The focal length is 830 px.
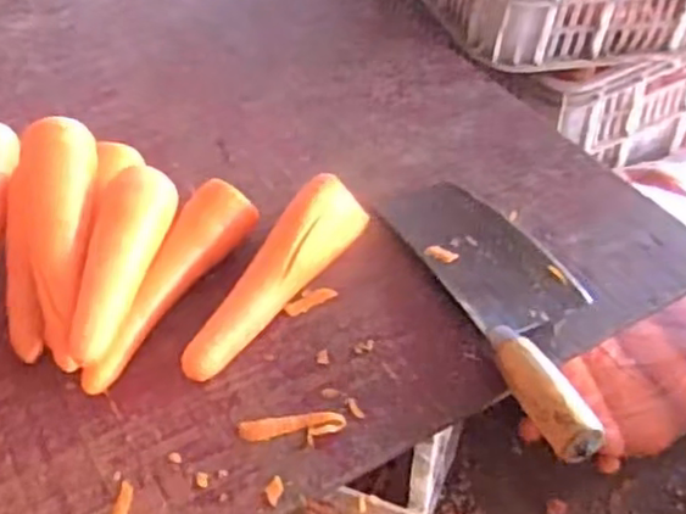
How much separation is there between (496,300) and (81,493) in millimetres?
309

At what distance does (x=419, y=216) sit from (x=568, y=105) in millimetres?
340

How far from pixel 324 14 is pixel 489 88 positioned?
222mm

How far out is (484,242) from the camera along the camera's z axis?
0.64 metres

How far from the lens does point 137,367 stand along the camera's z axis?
57.8 cm

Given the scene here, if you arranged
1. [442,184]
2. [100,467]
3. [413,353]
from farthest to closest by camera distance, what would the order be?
[442,184]
[413,353]
[100,467]

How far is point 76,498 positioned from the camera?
51.1 cm

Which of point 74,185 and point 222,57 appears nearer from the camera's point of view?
point 74,185

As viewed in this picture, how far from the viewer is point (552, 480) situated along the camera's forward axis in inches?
35.32

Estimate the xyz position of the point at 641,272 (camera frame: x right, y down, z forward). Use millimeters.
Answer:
(219, 11, 624)

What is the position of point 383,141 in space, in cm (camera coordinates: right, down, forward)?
(3.6, -10.2, 74.0)

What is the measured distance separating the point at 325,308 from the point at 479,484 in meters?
0.38

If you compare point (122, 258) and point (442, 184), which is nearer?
point (122, 258)

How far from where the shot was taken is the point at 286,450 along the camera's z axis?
1.749 ft

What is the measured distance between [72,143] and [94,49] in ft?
0.95

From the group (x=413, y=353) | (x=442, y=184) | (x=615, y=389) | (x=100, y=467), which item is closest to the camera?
(x=100, y=467)

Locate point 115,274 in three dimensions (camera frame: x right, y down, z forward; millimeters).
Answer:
(-156, 12, 562)

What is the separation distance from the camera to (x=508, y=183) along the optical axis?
0.69 m

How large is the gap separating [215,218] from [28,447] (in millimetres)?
209

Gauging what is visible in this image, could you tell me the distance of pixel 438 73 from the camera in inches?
31.75

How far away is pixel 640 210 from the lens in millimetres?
655

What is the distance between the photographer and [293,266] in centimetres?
59.8

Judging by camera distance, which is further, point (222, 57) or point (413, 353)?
point (222, 57)
